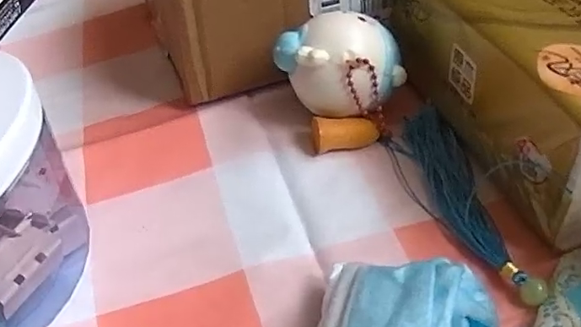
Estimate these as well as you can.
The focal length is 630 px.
If a level laser beam moves upward across the image from its bottom, which of the checked worktop near [216, 192] or the round white toy near [342, 65] does it cross first?
The checked worktop
Compared with panning right, does panning the camera left carry less or more chance of the teal tassel near [450, 183] blocking the middle of the view?
Less
From the camera's view, can you rule out the round white toy near [342, 65] being to the right of the teal tassel near [450, 183]?
Yes
If you nudge a selection box from the round white toy near [342, 65] to the checked worktop near [216, 192] on this image using arrow keys, do you press left or right?
Left
